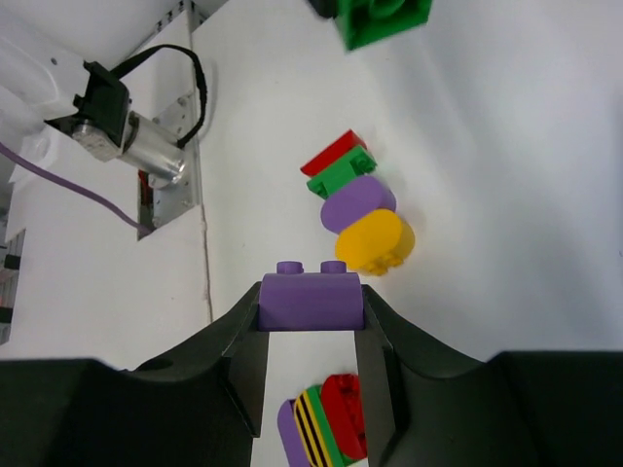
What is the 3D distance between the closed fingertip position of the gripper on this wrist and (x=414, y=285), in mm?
188

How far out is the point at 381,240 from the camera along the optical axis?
1.015ft

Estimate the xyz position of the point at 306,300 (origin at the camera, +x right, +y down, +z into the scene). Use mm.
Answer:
(-4, 19, 116)

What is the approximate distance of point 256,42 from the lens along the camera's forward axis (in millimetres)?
534

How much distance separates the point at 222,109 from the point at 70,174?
412 mm

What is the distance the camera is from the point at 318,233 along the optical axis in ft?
1.261

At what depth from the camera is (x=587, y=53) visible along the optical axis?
291 millimetres

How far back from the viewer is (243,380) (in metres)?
0.089

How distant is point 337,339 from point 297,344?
4.4 cm

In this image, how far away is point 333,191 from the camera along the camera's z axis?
1.152 feet

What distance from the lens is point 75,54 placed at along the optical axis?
0.396 m

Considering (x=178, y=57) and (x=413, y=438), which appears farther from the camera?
(x=178, y=57)

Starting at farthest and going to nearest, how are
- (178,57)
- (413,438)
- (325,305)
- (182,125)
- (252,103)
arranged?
(178,57)
(182,125)
(252,103)
(325,305)
(413,438)

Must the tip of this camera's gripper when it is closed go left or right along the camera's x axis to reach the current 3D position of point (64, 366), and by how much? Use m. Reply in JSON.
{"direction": "left", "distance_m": 0.020}

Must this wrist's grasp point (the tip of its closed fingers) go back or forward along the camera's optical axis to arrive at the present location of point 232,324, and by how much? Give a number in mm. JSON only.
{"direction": "back", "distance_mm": 48}

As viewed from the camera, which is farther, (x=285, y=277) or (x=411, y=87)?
(x=411, y=87)

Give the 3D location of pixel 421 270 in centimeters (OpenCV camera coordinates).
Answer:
(8.5, 2.7, 31.7)

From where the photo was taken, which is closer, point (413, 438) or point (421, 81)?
point (413, 438)

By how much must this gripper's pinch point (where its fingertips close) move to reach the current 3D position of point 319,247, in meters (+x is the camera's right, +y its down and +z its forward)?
(0.004, -0.012, 0.230)

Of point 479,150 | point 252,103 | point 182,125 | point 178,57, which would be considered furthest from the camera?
point 178,57

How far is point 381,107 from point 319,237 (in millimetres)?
145

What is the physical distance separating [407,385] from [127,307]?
0.537 m

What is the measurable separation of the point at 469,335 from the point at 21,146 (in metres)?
1.122

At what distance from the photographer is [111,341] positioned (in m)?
0.519

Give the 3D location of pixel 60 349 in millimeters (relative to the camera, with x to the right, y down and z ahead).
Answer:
(-399, 173, 586)

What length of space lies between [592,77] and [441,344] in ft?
0.993

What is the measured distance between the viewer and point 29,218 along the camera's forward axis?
802 mm
